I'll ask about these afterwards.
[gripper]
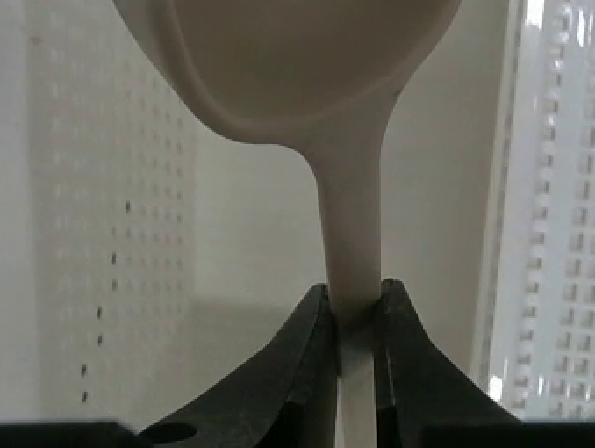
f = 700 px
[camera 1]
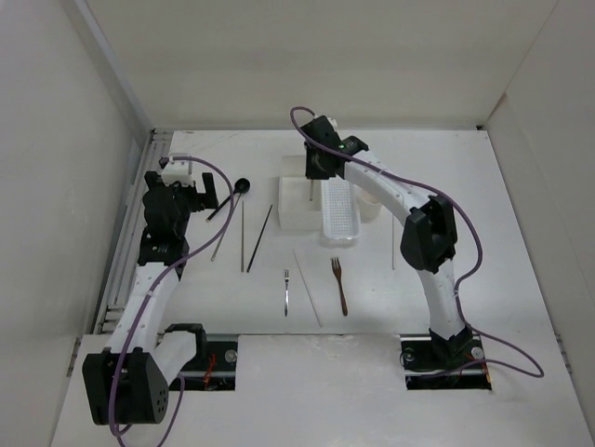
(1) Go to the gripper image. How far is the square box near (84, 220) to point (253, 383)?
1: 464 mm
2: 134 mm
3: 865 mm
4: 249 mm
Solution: 2
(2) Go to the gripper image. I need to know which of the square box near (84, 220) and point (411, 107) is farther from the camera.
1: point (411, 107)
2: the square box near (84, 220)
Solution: 1
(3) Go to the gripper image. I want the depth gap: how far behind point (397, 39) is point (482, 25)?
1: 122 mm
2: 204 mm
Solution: 1
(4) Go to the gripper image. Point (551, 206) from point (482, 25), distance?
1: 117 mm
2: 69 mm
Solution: 2
